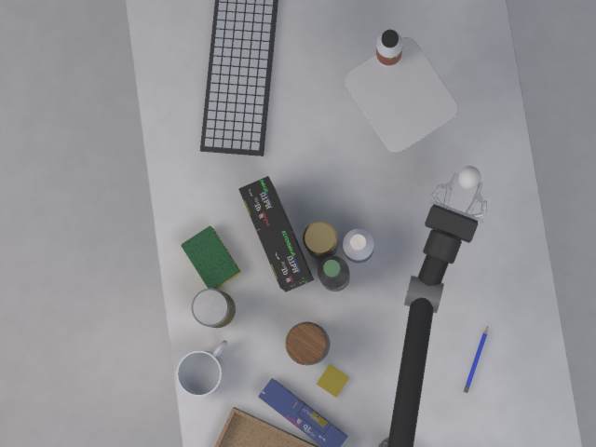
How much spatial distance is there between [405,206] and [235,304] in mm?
396

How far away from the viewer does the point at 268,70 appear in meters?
2.330

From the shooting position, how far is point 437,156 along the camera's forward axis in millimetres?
2302

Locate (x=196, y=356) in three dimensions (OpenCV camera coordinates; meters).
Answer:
(-0.202, 0.266, 2.281)

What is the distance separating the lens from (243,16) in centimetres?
234.3

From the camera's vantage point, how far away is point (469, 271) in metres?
2.272

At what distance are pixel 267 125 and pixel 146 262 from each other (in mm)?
999

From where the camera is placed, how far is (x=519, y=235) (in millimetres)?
2274

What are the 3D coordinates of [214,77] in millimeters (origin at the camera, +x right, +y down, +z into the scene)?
(-170, -298, 2332)

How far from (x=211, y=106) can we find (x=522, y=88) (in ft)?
3.932

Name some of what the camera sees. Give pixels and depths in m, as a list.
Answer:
- sponge [210,258]: 2.269 m
- pencil [476,360]: 2.242 m

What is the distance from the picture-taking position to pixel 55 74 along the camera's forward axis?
129.42 inches

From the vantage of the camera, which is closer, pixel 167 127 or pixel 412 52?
pixel 412 52

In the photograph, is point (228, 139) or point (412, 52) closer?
point (412, 52)

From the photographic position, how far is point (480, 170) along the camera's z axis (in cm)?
229.3

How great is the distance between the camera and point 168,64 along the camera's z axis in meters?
2.358

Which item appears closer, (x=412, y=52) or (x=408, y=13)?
(x=412, y=52)

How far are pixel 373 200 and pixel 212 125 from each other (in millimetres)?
362
